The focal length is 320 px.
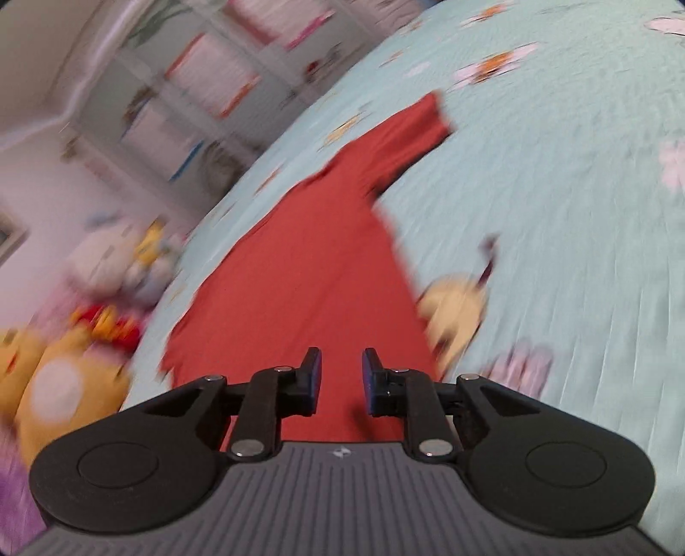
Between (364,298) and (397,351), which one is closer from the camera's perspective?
(397,351)

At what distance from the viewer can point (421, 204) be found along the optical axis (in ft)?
0.77

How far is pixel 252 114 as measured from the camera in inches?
80.82

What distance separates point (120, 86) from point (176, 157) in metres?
0.82

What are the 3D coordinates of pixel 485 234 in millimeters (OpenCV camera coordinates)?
(82, -27, 171)

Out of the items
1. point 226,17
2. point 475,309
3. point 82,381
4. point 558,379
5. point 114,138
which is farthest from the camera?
point 114,138

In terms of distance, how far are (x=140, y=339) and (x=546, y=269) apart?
1.38 m

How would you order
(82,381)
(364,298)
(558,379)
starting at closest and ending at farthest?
1. (558,379)
2. (364,298)
3. (82,381)

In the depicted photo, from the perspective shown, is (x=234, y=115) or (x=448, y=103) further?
(x=234, y=115)

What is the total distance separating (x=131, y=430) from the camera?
5.4cm

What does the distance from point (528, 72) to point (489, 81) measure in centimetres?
5.4

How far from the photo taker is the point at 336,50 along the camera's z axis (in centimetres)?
180.9

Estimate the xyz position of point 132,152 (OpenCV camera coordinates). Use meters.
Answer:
(-1.713, -1.044, 2.031)

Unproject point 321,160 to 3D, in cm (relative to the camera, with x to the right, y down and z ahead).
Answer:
(-3.9, -21.8, 55.3)

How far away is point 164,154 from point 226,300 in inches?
90.87

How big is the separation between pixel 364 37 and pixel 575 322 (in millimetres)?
2374

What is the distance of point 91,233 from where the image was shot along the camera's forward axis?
1.21 metres

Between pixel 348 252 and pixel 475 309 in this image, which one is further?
pixel 348 252

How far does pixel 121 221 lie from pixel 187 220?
1109mm

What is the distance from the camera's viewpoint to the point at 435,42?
0.55 m

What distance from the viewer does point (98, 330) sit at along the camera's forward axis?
39.87 inches

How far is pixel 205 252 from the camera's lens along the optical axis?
36.75 inches

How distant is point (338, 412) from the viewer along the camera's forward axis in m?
0.16
